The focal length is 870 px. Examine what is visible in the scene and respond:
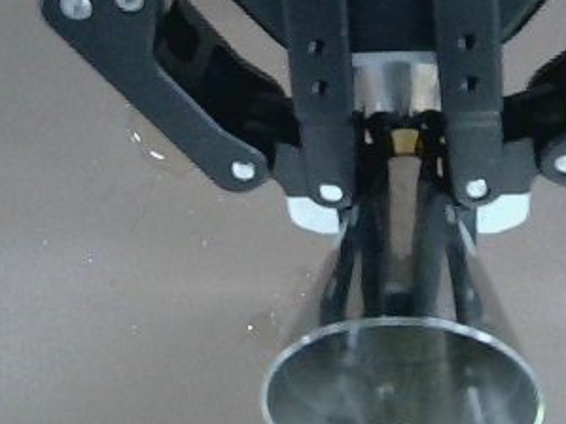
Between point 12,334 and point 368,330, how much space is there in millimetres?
239

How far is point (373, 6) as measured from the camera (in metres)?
0.14

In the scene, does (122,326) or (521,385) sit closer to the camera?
(521,385)

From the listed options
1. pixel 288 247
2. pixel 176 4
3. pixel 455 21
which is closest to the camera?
pixel 455 21

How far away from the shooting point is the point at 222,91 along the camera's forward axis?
0.17 metres

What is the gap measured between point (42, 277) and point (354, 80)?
0.21 meters

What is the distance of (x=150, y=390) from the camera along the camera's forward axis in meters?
0.34

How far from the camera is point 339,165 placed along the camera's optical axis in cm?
16.2

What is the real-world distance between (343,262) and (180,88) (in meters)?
0.04

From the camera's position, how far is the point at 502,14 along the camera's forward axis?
0.14 meters

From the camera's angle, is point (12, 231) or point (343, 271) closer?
point (343, 271)

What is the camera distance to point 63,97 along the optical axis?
32.9cm

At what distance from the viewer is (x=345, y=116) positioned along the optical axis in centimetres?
15.3

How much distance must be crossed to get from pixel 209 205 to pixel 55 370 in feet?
0.28

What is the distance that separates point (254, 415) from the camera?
34.0cm

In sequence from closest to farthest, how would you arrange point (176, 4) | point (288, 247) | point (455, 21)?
point (455, 21) < point (176, 4) < point (288, 247)

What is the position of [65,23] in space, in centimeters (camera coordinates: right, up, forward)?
(-3.7, 3.2, 14.8)

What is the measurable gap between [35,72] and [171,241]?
80 millimetres

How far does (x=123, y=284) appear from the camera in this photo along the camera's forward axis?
338mm

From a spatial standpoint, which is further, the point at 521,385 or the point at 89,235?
the point at 89,235

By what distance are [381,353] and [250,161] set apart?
4.9 centimetres

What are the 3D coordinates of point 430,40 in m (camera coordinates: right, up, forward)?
(0.025, 0.029, 0.146)

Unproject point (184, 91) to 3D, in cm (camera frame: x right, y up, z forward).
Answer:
(-1.8, 2.2, 15.8)
